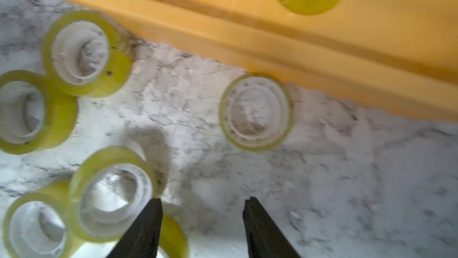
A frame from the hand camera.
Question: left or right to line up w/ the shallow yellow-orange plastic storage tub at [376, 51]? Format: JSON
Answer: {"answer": "right"}

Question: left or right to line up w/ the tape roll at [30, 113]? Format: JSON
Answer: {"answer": "left"}

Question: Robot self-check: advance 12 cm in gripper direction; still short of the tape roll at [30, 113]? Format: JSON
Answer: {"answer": false}

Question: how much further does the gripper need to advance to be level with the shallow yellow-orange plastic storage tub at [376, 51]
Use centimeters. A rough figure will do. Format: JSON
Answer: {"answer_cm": 5}

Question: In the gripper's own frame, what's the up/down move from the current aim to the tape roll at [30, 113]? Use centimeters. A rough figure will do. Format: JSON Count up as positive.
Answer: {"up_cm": 3}

